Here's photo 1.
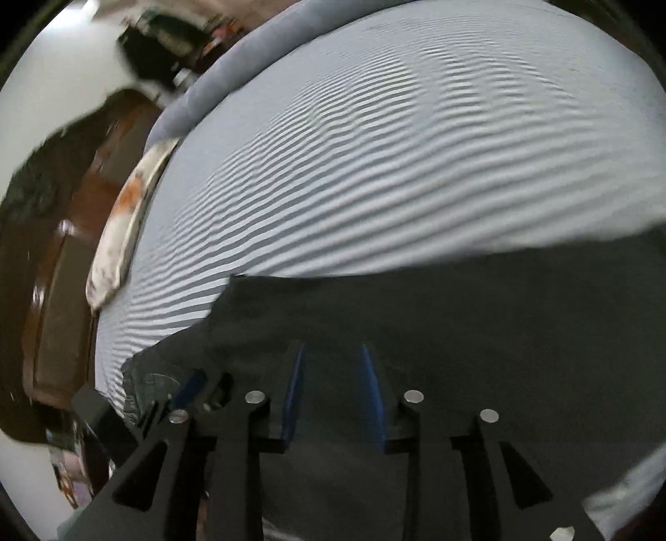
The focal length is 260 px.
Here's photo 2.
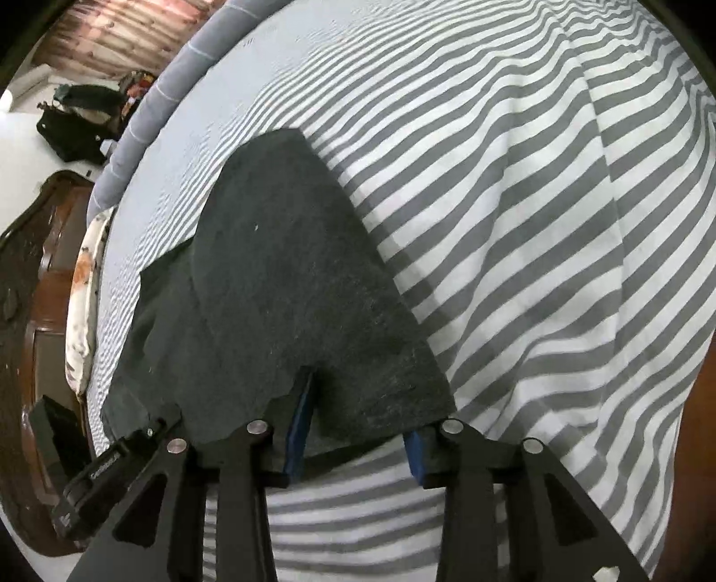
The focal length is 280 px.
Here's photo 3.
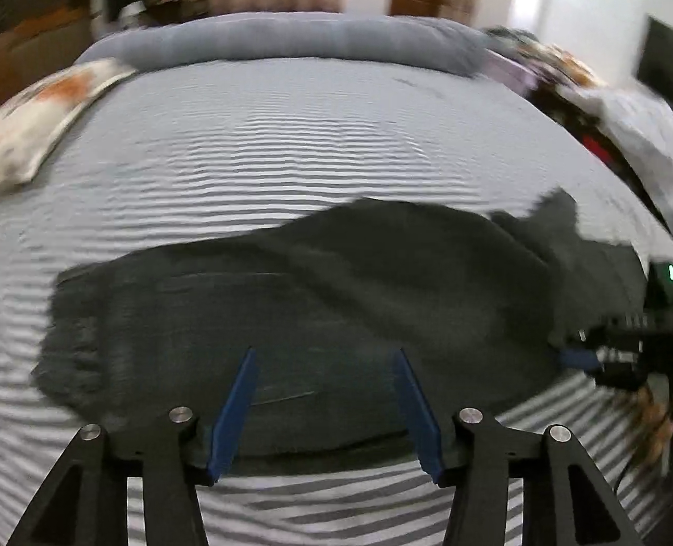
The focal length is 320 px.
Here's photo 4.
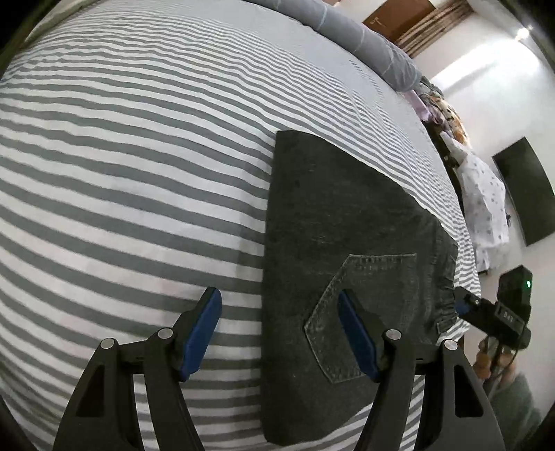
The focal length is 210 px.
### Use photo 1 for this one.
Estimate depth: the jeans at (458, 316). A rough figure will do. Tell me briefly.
127 mm.

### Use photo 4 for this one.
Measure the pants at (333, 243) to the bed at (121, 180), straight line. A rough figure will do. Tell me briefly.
Approximately 147 mm.

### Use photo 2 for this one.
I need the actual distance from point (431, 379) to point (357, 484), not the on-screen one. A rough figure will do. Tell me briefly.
74 mm or so.

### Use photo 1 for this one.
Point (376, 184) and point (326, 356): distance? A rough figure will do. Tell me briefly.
About 131 mm.

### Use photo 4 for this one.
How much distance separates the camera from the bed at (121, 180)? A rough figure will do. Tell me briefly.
The depth is 106 mm.

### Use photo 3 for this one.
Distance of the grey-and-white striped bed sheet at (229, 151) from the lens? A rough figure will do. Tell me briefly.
It's 438 mm away.

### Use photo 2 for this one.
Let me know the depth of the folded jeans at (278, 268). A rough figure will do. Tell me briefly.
The depth is 127 mm.

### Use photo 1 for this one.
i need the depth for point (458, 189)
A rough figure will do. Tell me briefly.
Looks like 149 mm.

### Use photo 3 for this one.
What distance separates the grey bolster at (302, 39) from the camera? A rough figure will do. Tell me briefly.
Close to 857 mm.

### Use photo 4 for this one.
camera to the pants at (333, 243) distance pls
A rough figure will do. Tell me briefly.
It's 140 mm away.

